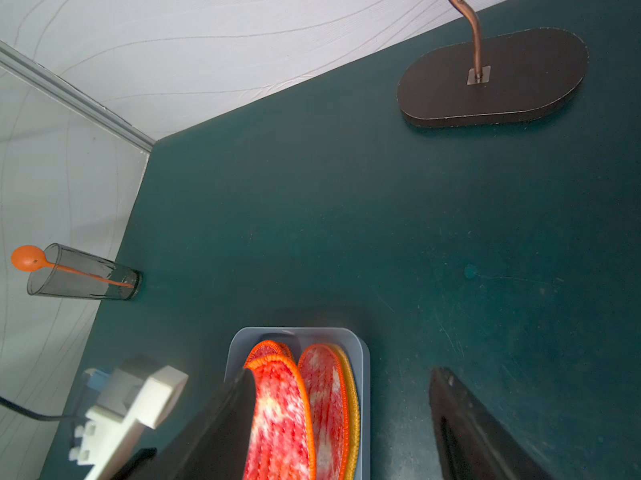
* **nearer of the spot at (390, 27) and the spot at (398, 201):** spot at (398, 201)
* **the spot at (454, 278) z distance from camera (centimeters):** 29.5
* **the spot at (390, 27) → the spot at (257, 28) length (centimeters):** 24.3
